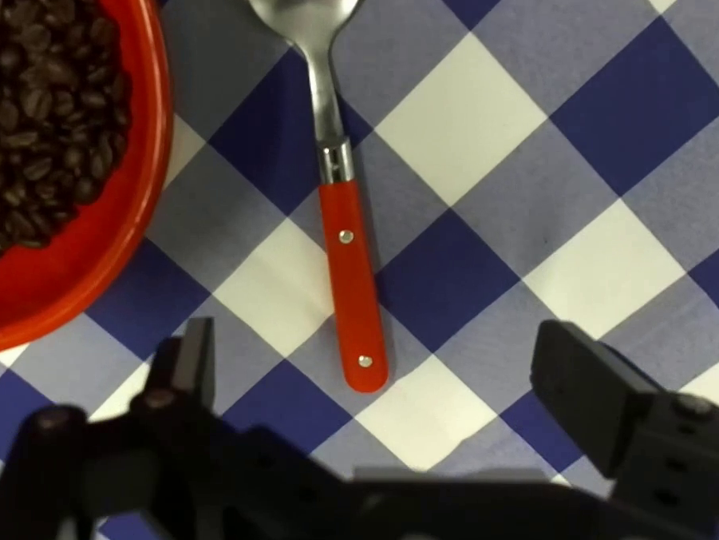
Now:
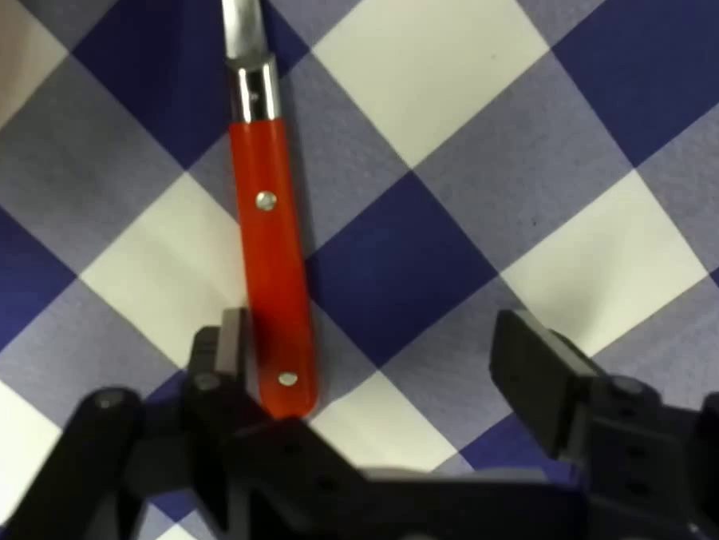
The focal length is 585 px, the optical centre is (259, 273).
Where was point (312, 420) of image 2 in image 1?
[383, 394]
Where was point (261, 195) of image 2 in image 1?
[342, 233]
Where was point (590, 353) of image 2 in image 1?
[597, 336]
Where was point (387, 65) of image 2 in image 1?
[428, 136]
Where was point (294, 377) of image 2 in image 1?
[370, 361]
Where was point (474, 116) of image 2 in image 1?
[494, 167]
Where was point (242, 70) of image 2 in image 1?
[326, 149]
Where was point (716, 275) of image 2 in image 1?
[692, 273]
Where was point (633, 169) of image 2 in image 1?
[618, 198]
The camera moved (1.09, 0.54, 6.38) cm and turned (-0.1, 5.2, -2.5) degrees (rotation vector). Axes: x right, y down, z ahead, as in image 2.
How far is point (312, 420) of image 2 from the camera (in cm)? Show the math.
Same point in image 1: (383, 394)
Lens distortion: small
Without the rotation = (383, 394) rotated by (0.1, -5.2, 2.5) degrees = (323, 395)
Shift in y = 395 − 420 = -25 px
Pixels from centre = 395 − 273 = 122 px
Depth = (focal length × move down − pixels from centre × move ahead) / shift = (585 × 0.54 − 122 × 6.38) / (-25) = (315.9 − 778.36) / (-25) = -462.46 / (-25) = 18.5 cm
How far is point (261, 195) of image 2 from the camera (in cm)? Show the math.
Same point in image 1: (342, 233)
Lens distortion: small
Without the rotation = (342, 233) rotated by (0.1, -5.2, 2.5) degrees = (290, 235)
Shift in y = 235 − 195 = 40 px
Pixels from centre = 235 − 273 = -38 px
Depth = (focal length × move down − pixels from centre × move ahead) / shift = (585 × 0.54 − (-38) × 6.38) / 40 = (315.9 − (-242.44)) / 40 = 558.34 / 40 = 14.0 cm
